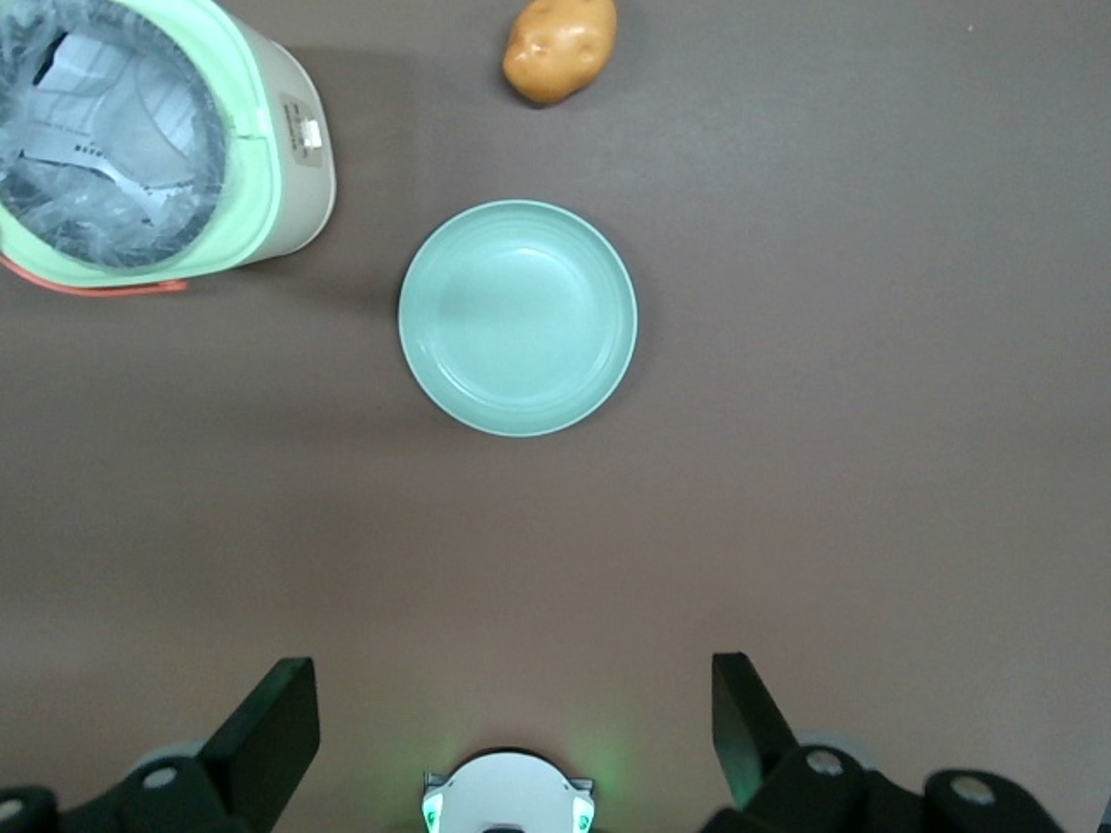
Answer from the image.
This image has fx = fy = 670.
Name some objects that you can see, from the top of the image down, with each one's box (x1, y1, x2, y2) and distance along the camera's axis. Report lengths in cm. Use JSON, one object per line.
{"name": "potato", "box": [502, 0, 618, 106], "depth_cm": 46.6}
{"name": "white green trash bin", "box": [0, 0, 337, 295], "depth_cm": 36.1}
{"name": "turquoise plate", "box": [399, 201, 637, 437], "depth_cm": 57.0}

